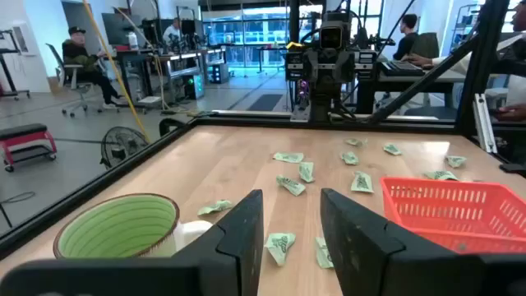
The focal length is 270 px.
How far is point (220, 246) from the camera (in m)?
0.062
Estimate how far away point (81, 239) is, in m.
0.207
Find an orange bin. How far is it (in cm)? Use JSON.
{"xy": [466, 215], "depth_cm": 35.3}
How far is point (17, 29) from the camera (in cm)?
434.1
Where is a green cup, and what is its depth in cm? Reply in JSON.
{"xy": [125, 228], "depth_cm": 24.0}
